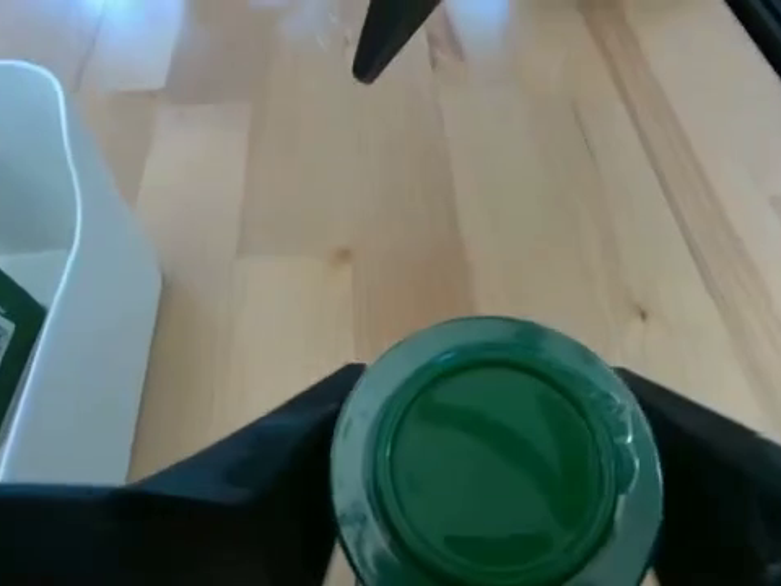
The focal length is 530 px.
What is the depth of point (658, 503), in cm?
6.7
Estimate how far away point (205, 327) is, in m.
0.20
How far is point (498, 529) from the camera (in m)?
0.06
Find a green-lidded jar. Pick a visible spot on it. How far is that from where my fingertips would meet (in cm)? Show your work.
Where the fingertips would meet: pixel (484, 391), depth ≈ 11.0 cm
Green-lidded jar: pixel (498, 479), depth ≈ 6.7 cm
Forward = object depth - fingertip depth = 6.7 - 11.0 = -4.3 cm
Right of the fingertips ≈ -0.2 cm
Down from the fingertips ≈ 0.4 cm
Straight-line distance = √(forward² + right² + down²) = √((-4.3)² + (-0.2)² + 0.4²) = 4.3 cm
